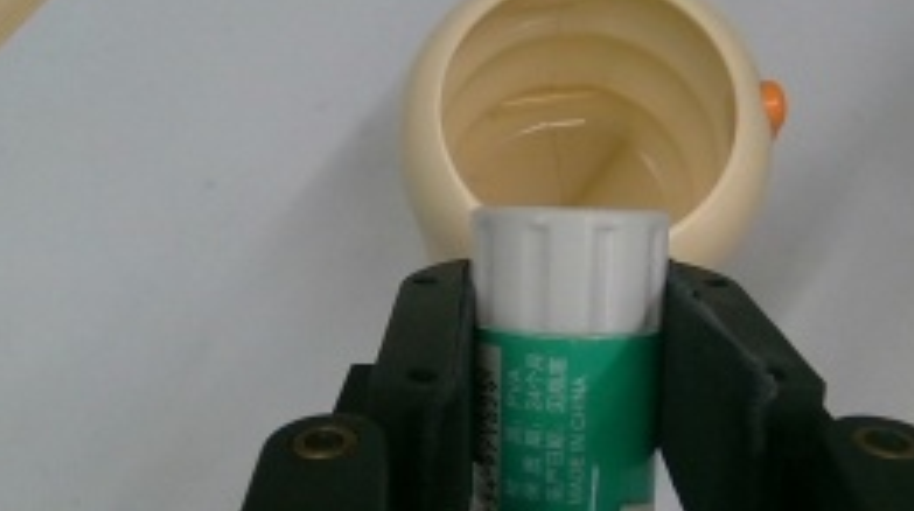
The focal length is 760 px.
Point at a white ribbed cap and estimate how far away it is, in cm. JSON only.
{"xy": [569, 267], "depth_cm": 9.2}
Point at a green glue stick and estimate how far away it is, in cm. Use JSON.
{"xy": [555, 425], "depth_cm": 9.1}
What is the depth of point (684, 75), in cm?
22.9
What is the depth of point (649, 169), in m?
0.291
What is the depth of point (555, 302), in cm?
9.2
